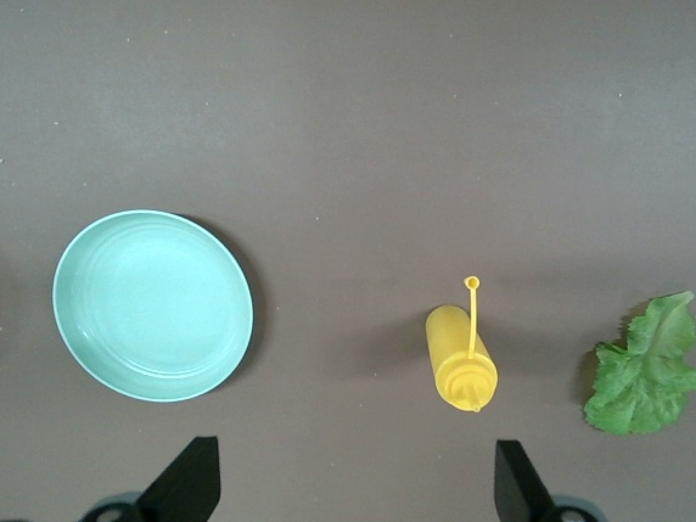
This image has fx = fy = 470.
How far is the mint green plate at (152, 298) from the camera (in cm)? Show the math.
True size ≈ 19.6 cm
Opposite edges: (54, 306), (251, 306)
Apparent size = 251 − 54 = 197 px
Distance from the camera = focal length × true size / apparent size = 470 × 19.6 / 197 = 46.8 cm
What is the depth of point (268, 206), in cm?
47.0
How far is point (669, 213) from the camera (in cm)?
47.4
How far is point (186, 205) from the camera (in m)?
0.470
